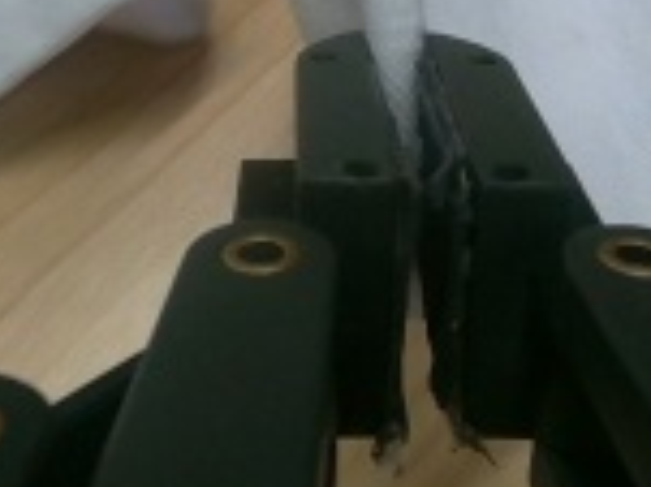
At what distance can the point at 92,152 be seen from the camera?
5.92 inches

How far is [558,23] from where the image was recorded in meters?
0.15

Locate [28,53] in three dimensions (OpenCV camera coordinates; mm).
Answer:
(-44, -28, 137)

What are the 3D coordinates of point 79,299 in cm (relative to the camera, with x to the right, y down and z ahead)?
(-3.7, 0.8, 14.2)

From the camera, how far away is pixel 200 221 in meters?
0.15

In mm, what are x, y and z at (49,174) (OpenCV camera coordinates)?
(-44, -11, 149)

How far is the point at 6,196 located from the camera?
0.15m

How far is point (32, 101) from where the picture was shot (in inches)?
6.05

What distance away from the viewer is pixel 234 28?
16.0 cm

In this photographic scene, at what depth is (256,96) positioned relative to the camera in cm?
15.5

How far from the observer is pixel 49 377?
138 mm

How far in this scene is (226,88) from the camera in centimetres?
15.5

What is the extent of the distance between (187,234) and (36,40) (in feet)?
0.12
